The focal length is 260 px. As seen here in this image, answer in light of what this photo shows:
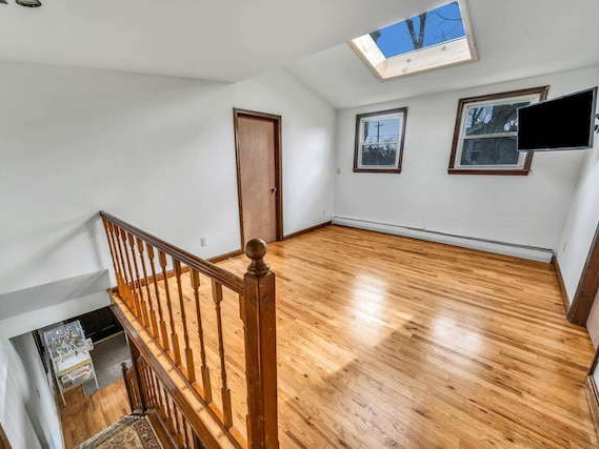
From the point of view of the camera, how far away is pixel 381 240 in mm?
4187

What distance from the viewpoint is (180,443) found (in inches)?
74.6

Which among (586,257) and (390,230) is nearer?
(586,257)

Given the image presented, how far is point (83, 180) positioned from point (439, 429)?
9.84 ft

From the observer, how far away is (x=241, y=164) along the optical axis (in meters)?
3.40

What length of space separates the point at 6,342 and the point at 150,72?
8.50ft

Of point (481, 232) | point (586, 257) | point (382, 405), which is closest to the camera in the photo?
point (382, 405)

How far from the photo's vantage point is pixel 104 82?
6.99 feet

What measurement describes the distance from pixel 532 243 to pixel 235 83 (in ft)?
13.6

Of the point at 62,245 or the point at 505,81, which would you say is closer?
the point at 62,245

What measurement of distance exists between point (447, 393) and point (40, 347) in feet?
16.9

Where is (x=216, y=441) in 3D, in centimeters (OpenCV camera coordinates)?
(-38, 98, 115)

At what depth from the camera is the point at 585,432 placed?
126 centimetres

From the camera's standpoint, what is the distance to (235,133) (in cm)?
312

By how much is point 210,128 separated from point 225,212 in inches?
39.5

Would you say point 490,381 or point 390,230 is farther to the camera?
point 390,230

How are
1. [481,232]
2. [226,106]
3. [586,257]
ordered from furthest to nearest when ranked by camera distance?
[481,232] > [226,106] > [586,257]

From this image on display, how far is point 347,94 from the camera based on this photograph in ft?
13.2

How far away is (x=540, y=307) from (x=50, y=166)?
168 inches

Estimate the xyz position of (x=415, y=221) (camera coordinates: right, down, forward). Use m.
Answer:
(1.85, -0.05, 4.15)

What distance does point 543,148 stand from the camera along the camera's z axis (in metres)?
2.45

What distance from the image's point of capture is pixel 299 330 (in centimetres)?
198

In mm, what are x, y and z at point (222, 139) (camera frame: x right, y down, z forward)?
(-918, -1018, 3023)
